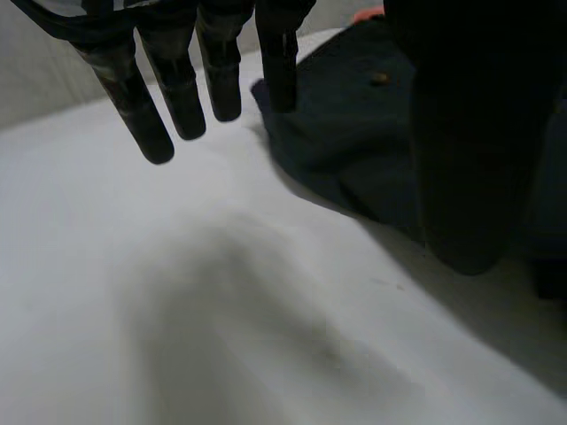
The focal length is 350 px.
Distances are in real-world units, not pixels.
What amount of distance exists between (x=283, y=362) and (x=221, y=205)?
0.151 metres

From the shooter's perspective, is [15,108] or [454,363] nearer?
[454,363]

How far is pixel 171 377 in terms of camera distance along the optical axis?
0.188 metres

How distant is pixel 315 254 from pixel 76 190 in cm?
25.6

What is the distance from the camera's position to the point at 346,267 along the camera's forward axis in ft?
0.787

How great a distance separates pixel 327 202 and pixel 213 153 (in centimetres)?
14.9

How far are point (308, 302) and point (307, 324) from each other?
16 millimetres

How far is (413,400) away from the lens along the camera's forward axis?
172 mm

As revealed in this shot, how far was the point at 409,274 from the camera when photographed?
23.3 cm

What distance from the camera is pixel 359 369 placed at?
18.5cm

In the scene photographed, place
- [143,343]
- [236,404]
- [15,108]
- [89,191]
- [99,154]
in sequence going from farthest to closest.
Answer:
1. [15,108]
2. [99,154]
3. [89,191]
4. [143,343]
5. [236,404]

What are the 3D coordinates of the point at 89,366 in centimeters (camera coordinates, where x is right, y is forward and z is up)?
(-11.1, 19.6, -8.6)

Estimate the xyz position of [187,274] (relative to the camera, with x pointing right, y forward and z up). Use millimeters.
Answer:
(-68, 244, -41)

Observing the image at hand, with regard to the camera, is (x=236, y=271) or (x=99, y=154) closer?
(x=236, y=271)

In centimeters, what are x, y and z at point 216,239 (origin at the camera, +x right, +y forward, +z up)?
(-5.2, 26.9, -1.9)

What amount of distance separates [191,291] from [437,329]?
155mm

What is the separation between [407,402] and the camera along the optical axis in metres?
0.171

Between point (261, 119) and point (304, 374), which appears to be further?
point (261, 119)

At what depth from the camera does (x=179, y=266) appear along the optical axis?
250 millimetres

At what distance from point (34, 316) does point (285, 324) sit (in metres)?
0.165

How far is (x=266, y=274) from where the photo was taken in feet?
0.784

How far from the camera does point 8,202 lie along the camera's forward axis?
0.346m

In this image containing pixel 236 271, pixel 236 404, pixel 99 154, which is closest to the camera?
pixel 236 404
